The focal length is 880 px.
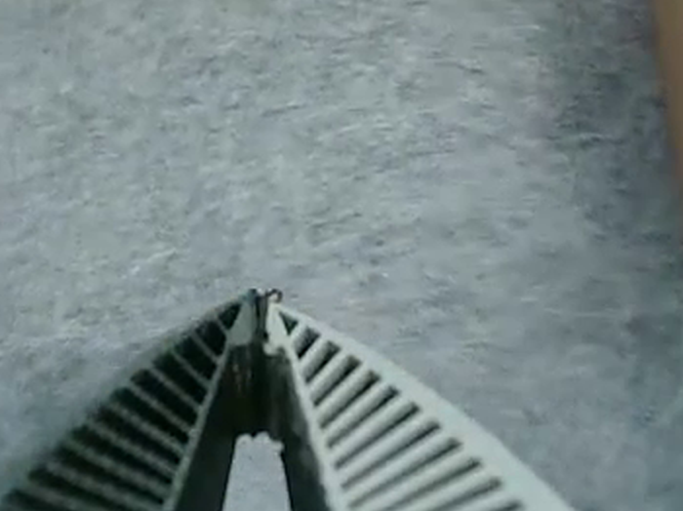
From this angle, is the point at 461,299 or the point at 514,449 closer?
the point at 514,449

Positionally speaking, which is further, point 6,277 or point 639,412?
point 6,277

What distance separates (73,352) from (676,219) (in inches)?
6.65

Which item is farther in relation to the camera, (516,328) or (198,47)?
(198,47)

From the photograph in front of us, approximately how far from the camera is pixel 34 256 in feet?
0.842

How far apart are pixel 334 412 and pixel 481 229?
15.1cm

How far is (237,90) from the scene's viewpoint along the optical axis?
29.2 cm

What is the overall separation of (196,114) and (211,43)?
0.114 ft

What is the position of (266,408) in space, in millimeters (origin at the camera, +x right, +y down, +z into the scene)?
(-11, 21, 126)

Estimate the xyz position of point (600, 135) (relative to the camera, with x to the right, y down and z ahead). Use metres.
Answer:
(0.079, -0.037, 0.269)

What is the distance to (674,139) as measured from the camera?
0.263 meters

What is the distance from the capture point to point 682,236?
0.245 m

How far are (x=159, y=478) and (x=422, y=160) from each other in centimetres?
18.3

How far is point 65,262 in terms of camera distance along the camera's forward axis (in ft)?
0.836

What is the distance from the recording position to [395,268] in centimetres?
24.5

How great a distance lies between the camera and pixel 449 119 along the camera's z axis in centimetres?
27.7

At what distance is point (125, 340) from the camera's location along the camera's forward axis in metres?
0.238

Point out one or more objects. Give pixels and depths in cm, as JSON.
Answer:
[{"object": "grey counter", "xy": [84, 63], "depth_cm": 30.6}]
